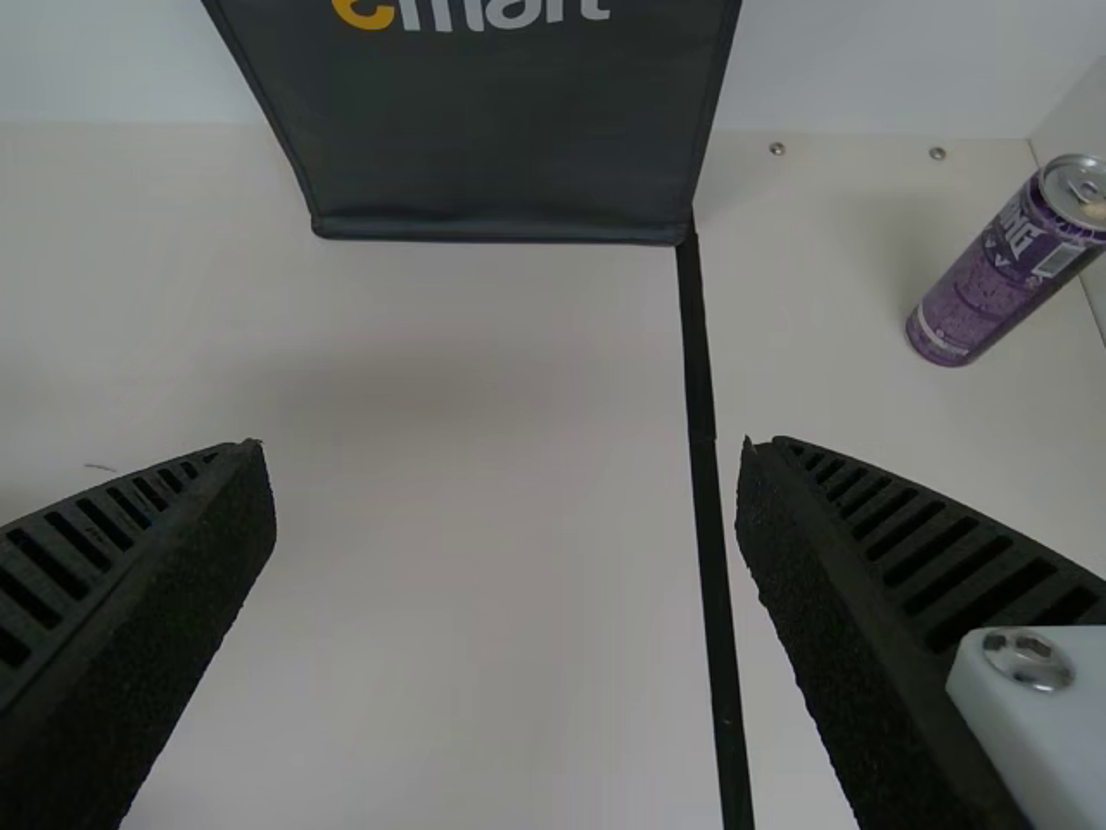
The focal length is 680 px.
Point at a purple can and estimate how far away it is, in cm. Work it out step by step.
Pixel: (1001, 268)
Opposite edges: (984, 229), (1051, 296)
Span in the image = sqrt((1051 - 984)**2 + (296 - 229)**2) = 95 px
Physical span ~ 5.7 cm
Distance = focal length * physical span / span in the image = 680 * 5.7 / 95 = 40.8 cm
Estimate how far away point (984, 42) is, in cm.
52.3
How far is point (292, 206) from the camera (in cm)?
55.6
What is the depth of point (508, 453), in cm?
46.6
